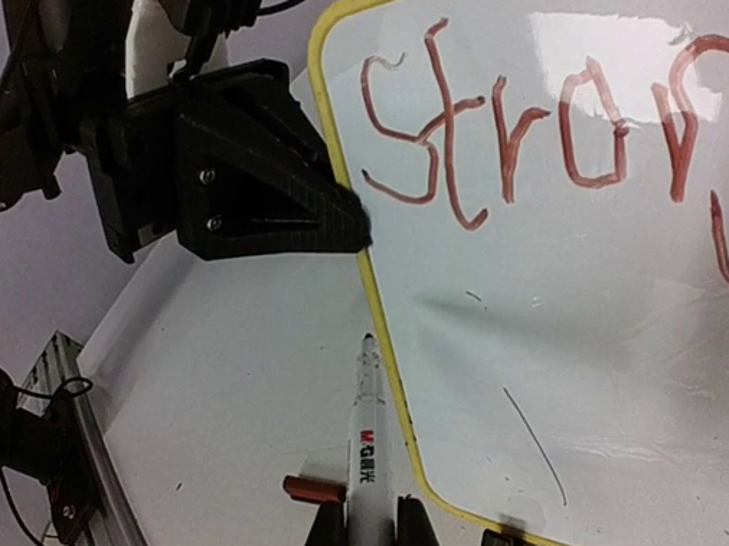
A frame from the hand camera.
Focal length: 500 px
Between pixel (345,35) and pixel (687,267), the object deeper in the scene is pixel (345,35).
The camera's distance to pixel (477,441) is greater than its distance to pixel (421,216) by 28 mm.
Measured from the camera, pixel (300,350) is 346 mm away.
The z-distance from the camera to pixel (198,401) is 378 mm.
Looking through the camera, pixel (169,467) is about 356 mm away.
